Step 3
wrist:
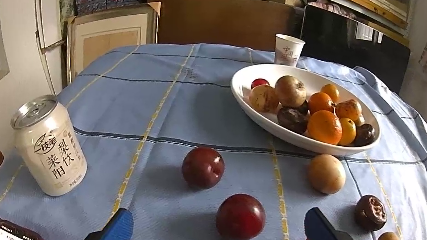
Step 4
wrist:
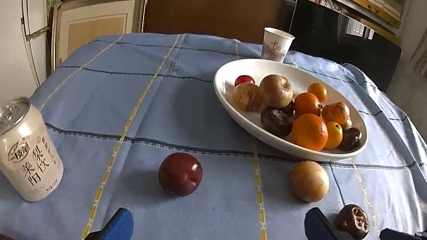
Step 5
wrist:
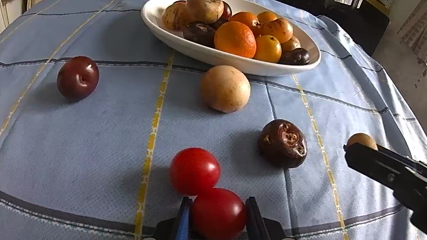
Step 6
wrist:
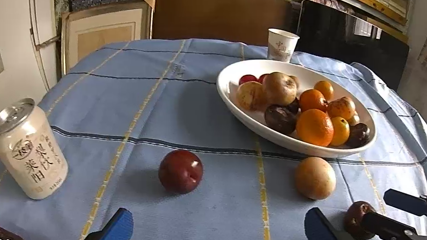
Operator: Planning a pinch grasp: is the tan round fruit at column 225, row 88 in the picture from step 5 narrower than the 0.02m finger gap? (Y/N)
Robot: N
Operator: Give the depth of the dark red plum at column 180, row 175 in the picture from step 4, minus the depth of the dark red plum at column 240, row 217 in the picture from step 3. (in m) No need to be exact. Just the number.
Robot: 0.03
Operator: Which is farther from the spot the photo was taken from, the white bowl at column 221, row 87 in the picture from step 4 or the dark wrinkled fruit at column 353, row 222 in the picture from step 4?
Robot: white bowl
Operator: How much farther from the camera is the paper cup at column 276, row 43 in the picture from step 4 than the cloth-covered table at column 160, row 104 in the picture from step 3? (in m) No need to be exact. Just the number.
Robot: 0.11
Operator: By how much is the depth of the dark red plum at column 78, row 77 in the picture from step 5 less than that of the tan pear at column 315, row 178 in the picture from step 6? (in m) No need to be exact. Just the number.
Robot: 0.05
